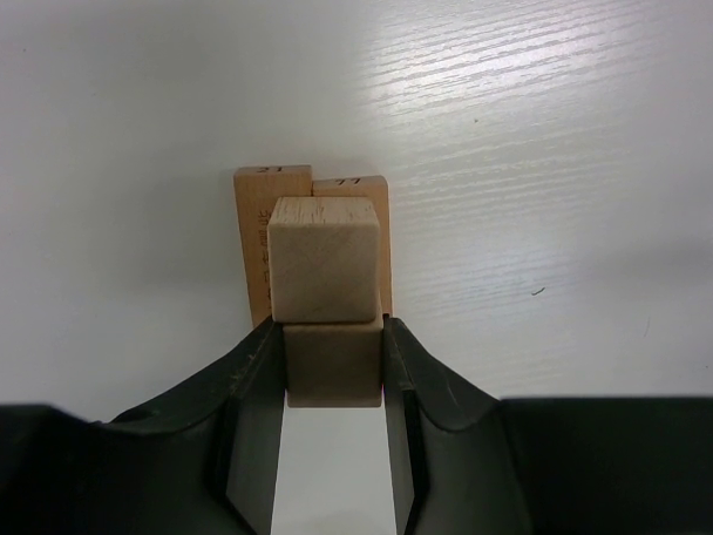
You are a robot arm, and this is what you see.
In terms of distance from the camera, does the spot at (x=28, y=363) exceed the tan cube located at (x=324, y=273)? yes
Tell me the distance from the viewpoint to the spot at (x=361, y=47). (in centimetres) Approximately 14.5 centimetres.
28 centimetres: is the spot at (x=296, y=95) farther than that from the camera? no
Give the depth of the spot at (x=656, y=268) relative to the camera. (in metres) It's 0.181 metres away.
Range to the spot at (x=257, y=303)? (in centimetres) Roughly 16.5 centimetres from the viewpoint.
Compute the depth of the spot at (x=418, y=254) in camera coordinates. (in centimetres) Close to 17.3 centimetres.
